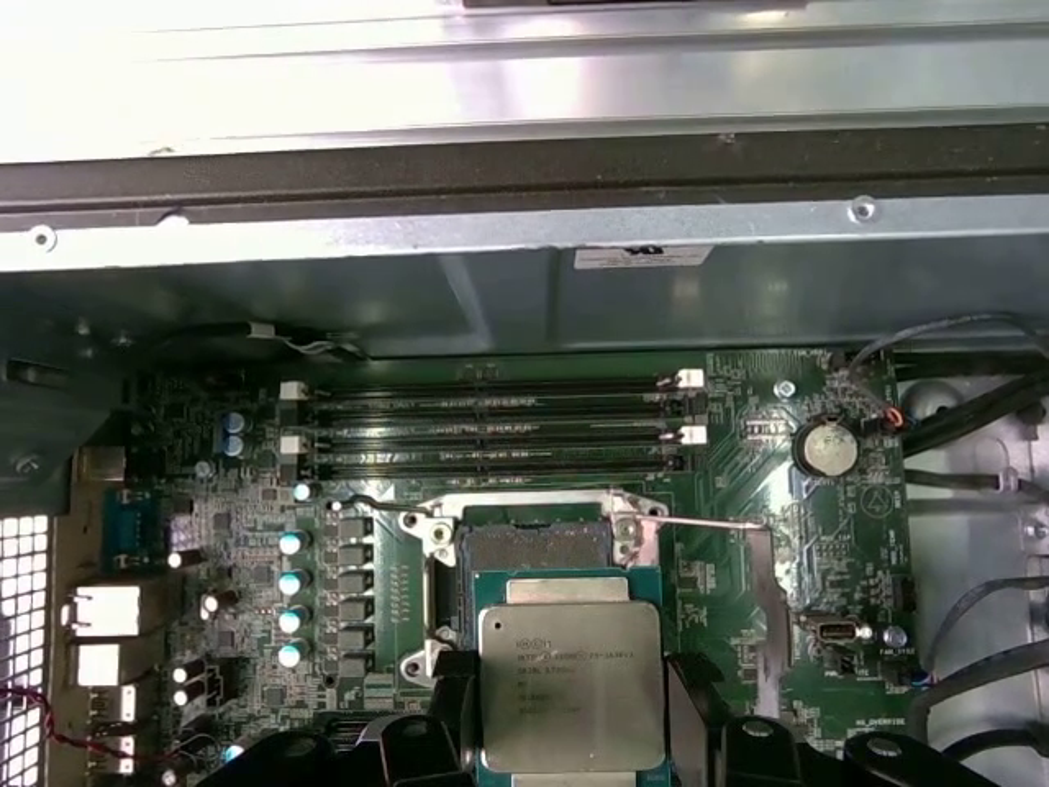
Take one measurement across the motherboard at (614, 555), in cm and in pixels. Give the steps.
True span ≈ 29.2 cm
Opposite edges: (111, 581), (907, 540)
Span in pixels = √((907 - 111)² + (581 - 540)²) = 797 px
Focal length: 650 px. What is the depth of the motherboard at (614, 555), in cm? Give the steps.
Depth = focal length × true span / span in pixels = 650 × 29.2 / 797 = 23.8 cm
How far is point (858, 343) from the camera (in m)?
0.247
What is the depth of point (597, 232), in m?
0.107
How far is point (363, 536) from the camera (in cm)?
24.9
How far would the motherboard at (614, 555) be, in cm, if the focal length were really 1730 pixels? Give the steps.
Depth = focal length × true span / span in pixels = 1730 × 29.2 / 797 = 63.4 cm
